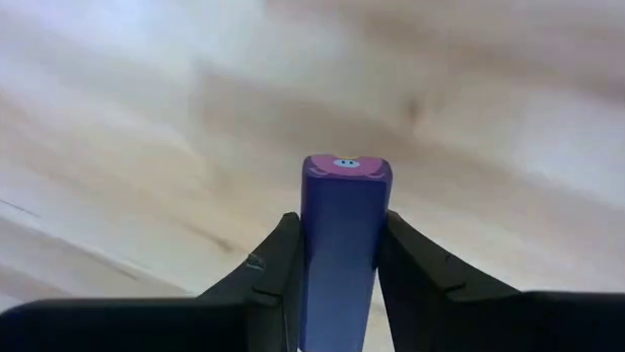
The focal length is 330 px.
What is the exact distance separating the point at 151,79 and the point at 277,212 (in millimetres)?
76

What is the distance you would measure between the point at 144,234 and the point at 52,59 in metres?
0.09

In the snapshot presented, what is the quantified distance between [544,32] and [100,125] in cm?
17.5

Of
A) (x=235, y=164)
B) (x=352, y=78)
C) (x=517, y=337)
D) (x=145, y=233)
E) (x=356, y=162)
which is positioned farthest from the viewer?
(x=145, y=233)

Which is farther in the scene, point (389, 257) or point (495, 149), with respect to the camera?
point (495, 149)

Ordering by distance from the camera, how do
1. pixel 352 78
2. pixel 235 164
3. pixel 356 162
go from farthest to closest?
1. pixel 235 164
2. pixel 352 78
3. pixel 356 162

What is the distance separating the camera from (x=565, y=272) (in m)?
0.14

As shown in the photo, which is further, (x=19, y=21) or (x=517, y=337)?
(x=19, y=21)

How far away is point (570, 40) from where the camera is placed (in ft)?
0.34

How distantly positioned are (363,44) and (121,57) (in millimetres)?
95

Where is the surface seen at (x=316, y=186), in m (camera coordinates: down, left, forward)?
(0.003, -0.001, 0.089)

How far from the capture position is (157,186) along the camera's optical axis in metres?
0.16

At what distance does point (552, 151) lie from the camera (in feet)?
0.39

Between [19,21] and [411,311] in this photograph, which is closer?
[411,311]

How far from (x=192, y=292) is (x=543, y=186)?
17.9 centimetres

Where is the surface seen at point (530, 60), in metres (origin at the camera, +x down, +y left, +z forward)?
(-0.038, -0.072, 0.108)

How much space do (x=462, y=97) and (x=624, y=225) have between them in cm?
8.4

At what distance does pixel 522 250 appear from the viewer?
14.0cm

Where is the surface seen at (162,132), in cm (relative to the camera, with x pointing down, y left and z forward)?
(-1.9, 6.5, 14.2)

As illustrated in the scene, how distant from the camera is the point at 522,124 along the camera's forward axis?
117mm

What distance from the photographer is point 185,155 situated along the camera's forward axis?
0.478 ft

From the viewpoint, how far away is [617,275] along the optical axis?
0.453ft

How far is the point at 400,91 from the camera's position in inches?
4.70
